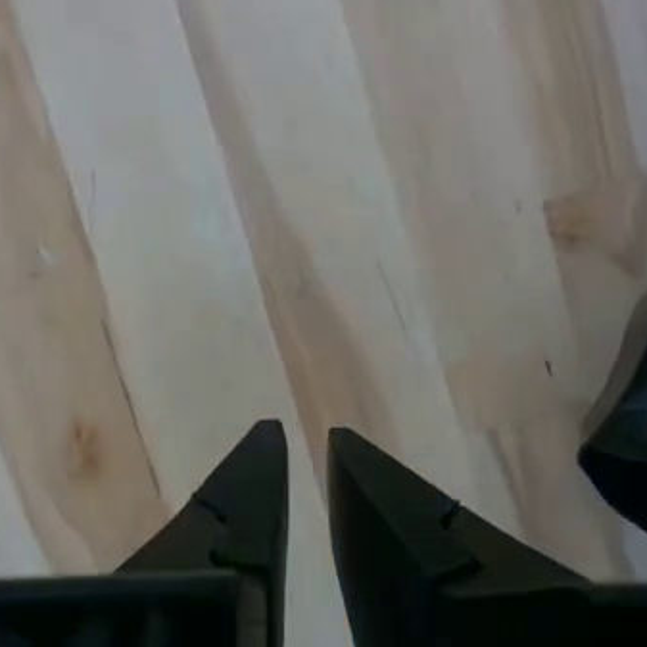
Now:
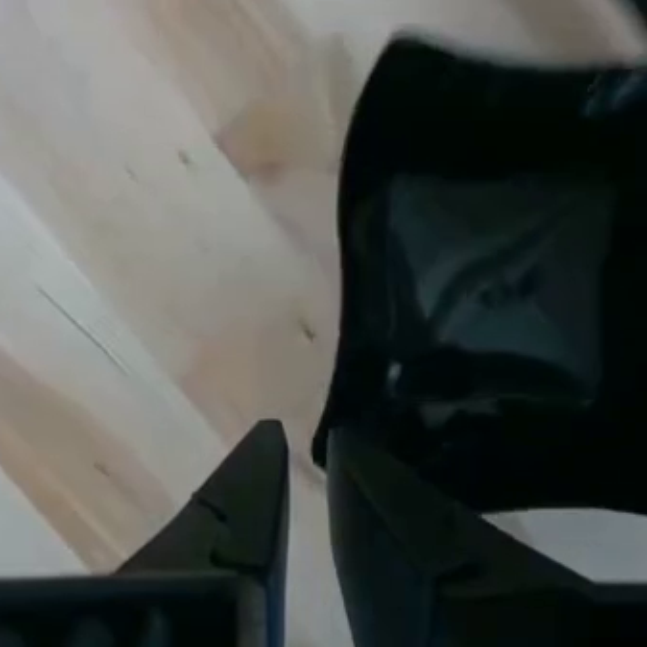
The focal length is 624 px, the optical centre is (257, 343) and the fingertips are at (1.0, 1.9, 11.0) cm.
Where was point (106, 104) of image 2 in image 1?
[480, 144]
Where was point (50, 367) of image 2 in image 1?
[357, 318]
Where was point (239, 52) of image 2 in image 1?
[586, 151]
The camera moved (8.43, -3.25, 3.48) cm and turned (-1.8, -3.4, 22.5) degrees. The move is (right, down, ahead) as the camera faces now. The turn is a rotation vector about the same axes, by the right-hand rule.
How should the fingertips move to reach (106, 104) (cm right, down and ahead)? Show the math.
In image 1: (480, 144)
Lens distortion: small
Corrected for the turn = (480, 144) rotated by (1.8, 3.4, -22.5) degrees = (424, 38)
Shift in x = 424 - 106 = 318 px
Pixels from centre = 424 - 257 = 167 px
Depth = (focal length * move right - pixels from centre * move ahead) / shift = (624 * 8.43 - 167 * 3.48) / 318 = (5260.32 - 581.16) / 318 = 4679.16 / 318 = 14.7 cm
Right of the camera = (x - centre x) * depth / focal length = (106 - 257) * 14.7 / 624 = -3.6 cm
Down from the camera = (y - centre y) * depth / focal length = (104 - 343) * 14.7 / 624 = -5.6 cm
From the fingertips = (right, down, depth) - fingertips = (-3.6, -5.6, 14.7) - (1.0, 1.9, 11.0) = (-4.6, -7.5, 3.7) cm
Between the fingers? no
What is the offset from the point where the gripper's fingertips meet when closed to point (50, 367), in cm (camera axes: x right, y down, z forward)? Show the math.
In image 1: (357, 318)
Lens distortion: small
Corrected for the turn = (357, 318) rotated by (1.8, 3.4, -22.5) degrees = (373, 254)
Shift in x = 373 - 50 = 323 px
Pixels from centre = 373 - 257 = 116 px
Depth = (focal length * move right - pixels from centre * move ahead) / shift = (624 * 8.43 - 116 * 3.48) / 323 = (5260.32 - 403.68) / 323 = 4856.64 / 323 = 15.0 cm
Right of the camera = (x - centre x) * depth / focal length = (50 - 257) * 15.0 / 624 = -5.0 cm
Down from the camera = (y - centre y) * depth / focal length = (367 - 343) * 15.0 / 624 = 0.6 cm
From the fingertips = (right, down, depth) - fingertips = (-5.0, 0.6, 15.0) - (1.0, 1.9, 11.0) = (-6.0, -1.3, 4.0) cm
Between the fingers? no
